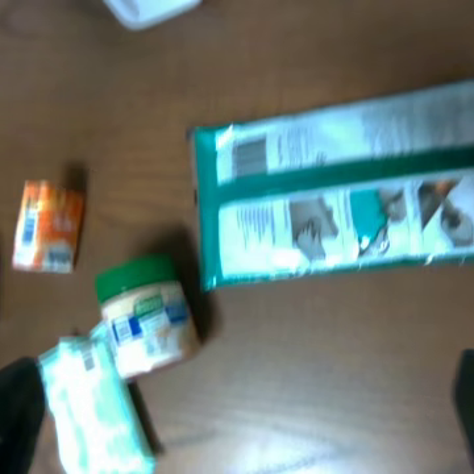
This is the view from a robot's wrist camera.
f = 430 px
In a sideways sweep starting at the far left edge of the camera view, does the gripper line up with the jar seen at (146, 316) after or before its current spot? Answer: before
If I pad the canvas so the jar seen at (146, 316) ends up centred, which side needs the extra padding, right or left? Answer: left
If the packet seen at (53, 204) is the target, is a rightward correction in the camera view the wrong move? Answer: yes
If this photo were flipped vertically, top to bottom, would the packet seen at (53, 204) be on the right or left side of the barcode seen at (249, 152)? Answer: left
